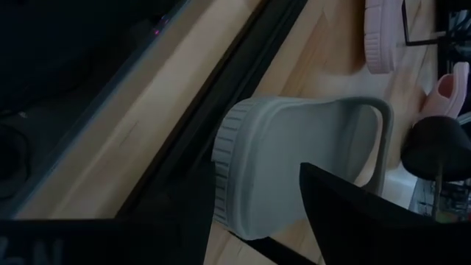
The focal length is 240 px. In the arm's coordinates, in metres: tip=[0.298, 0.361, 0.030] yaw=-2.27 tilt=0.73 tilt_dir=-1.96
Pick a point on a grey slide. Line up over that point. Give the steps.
Grey slide: pixel (280, 132)
Spot straight below the gripper: (253, 174)
Gap right in the image ≈ 0.025 m
Gap up in the image ≈ 0.017 m
Image right, in the arm's axes = (cos(yaw), sin(yaw)) = (cos(-2.27), sin(-2.27)) = (-0.644, -0.765)
Image up, in the arm's axes = (-sin(yaw), cos(yaw)) = (0.765, -0.644)
Move = gap right × image right + gap up × image up = 0.025 × (-0.644, -0.765) + 0.017 × (0.765, -0.644) = (-0.003, -0.030) m
New position = tip + move = (0.298, 0.361) + (-0.003, -0.030) = (0.295, 0.331) m
Length of the move = √((-0.003)² + (-0.030)²) = 0.030 m
Lined up already (within 0.02 m)? 0.030 ≥ 0.02, so no
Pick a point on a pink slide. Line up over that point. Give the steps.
Pink slide: pixel (385, 13)
Spot straight below the gripper: (253, 174)
Gap right in the image ≈ 0.198 m
Gap up in the image ≈ 0.119 m
Image right, in the arm's axes = (cos(yaw), sin(yaw)) = (cos(-2.27), sin(-2.27)) = (-0.644, -0.765)
Image up, in the arm's axes = (-sin(yaw), cos(yaw)) = (0.765, -0.644)
Move = gap right × image right + gap up × image up = 0.198 × (-0.644, -0.765) + 0.119 × (0.765, -0.644) = (-0.036, -0.228) m
New position = tip + move = (0.298, 0.361) + (-0.036, -0.228) = (0.262, 0.133) m
Length of the move = √((-0.036)² + (-0.228)²) = 0.231 m
Lined up already (within 0.02 m)? 0.231 ≥ 0.02, so no
